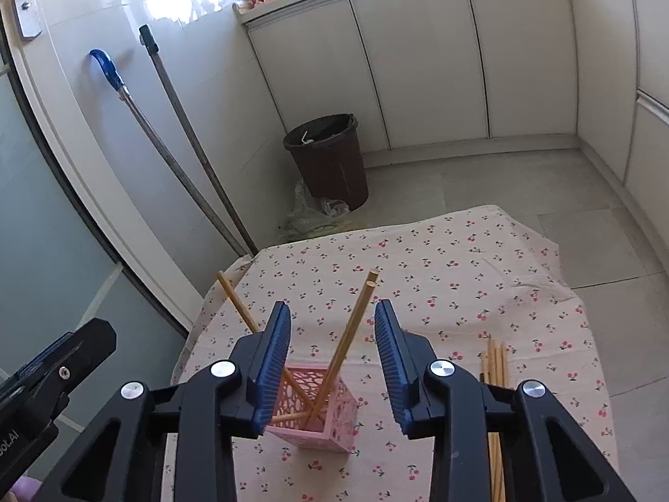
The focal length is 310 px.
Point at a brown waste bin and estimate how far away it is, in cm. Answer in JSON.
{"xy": [326, 151], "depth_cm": 92.2}
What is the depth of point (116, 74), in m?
0.431
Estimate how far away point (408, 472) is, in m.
0.247
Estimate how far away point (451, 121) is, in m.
1.036
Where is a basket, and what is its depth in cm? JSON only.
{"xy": [337, 420], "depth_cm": 25.6}
